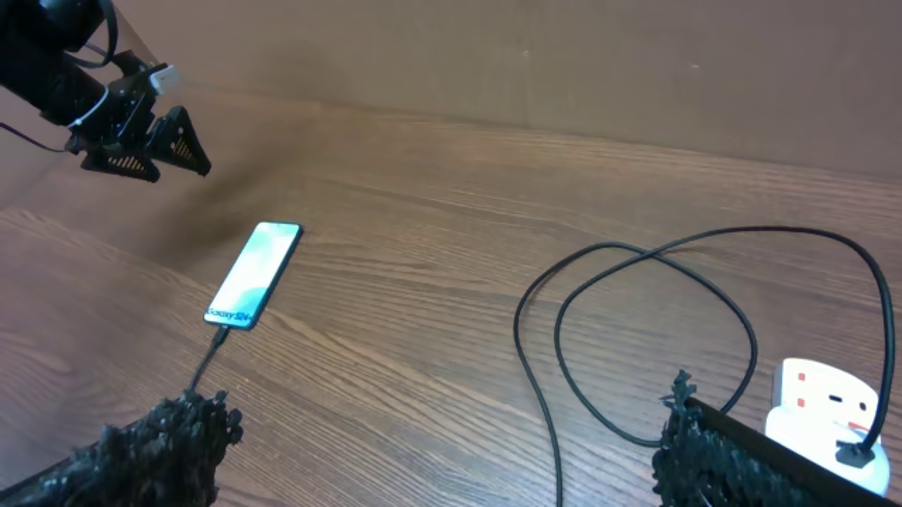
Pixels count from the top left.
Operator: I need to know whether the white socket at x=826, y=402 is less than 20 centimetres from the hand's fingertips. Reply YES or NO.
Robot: NO
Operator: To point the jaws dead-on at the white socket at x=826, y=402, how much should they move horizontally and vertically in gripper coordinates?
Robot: right by 29.8 centimetres and down by 18.5 centimetres
